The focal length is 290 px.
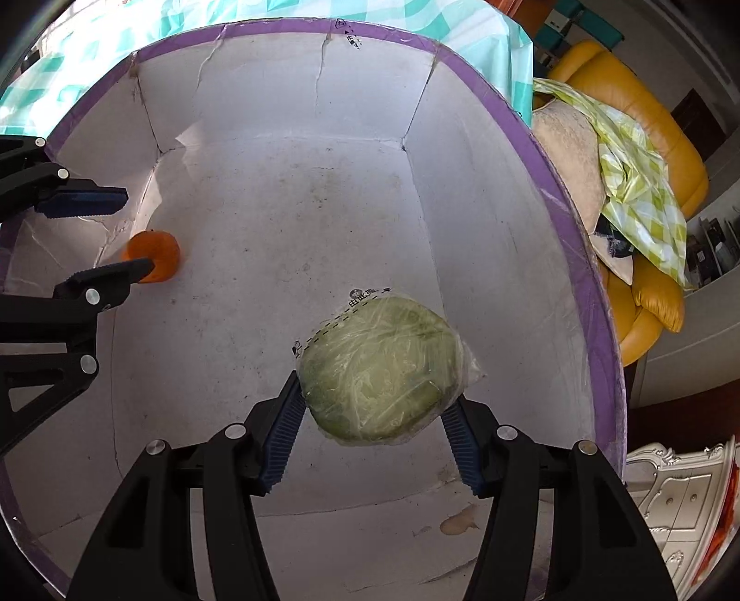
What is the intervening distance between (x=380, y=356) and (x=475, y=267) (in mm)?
99

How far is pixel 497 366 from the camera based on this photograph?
0.143m

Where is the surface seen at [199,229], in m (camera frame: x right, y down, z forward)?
(-0.124, -0.056, 0.173)

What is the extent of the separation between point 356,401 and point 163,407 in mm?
131

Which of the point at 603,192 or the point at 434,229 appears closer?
the point at 434,229

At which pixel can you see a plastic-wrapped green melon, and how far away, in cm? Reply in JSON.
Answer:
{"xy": [381, 368], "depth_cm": 9.5}

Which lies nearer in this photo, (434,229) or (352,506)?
(352,506)

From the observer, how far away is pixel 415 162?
22.3cm

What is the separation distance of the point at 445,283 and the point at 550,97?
32.33 inches

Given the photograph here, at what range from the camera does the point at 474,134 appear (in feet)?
0.478

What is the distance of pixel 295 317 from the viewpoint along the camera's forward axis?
0.171 m

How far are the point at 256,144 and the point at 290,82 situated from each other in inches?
2.48

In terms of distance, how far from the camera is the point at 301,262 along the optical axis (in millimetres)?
183

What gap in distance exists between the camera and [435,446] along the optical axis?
0.162m

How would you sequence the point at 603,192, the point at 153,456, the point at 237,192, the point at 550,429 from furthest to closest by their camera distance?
the point at 603,192
the point at 237,192
the point at 550,429
the point at 153,456

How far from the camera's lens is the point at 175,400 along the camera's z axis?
5.34 inches

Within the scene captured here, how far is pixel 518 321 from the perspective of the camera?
0.130 meters

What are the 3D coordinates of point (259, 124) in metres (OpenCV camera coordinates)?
(-0.099, -0.159, 0.198)

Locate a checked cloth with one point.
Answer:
(647,185)
